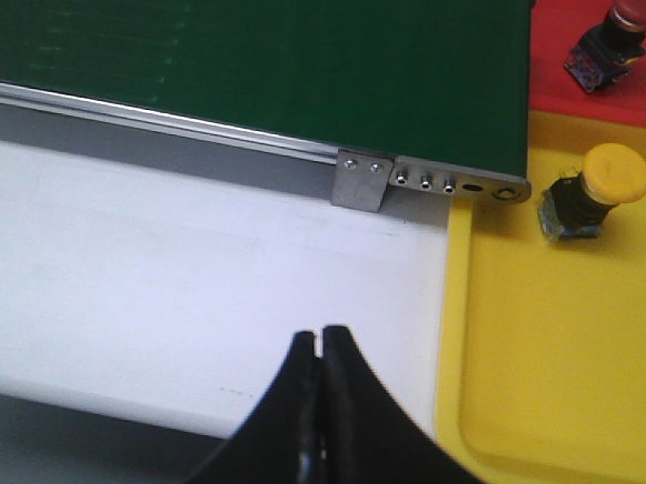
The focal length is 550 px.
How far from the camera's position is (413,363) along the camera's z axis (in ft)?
1.111

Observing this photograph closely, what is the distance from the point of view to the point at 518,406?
0.331m

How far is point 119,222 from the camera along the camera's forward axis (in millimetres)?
366

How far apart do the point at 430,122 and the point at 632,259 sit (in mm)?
172

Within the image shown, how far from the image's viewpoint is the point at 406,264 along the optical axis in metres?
0.365

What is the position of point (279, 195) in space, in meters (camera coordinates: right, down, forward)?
(-0.030, -0.032, 0.380)

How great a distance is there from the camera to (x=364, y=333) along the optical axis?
1.132 feet

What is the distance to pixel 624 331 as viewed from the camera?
1.157 ft

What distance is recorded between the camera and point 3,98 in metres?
0.328

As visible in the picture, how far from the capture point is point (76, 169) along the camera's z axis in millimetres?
380

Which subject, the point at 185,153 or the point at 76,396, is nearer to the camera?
the point at 76,396

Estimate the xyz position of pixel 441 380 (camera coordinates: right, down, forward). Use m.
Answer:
(0.066, 0.077, 0.309)

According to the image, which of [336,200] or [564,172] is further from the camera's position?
[564,172]

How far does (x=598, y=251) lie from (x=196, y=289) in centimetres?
26.9

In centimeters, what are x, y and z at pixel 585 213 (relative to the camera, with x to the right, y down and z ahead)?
(16.0, -1.7, 33.8)

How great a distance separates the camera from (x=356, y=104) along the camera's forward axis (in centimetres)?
32.9

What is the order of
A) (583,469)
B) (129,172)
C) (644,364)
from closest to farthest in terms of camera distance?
1. (583,469)
2. (644,364)
3. (129,172)

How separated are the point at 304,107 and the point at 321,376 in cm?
25.5

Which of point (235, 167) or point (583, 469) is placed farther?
point (235, 167)

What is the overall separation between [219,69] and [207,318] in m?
0.154

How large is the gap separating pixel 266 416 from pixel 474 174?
259 mm

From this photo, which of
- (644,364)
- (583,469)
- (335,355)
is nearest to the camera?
(335,355)

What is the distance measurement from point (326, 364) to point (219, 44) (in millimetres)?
291
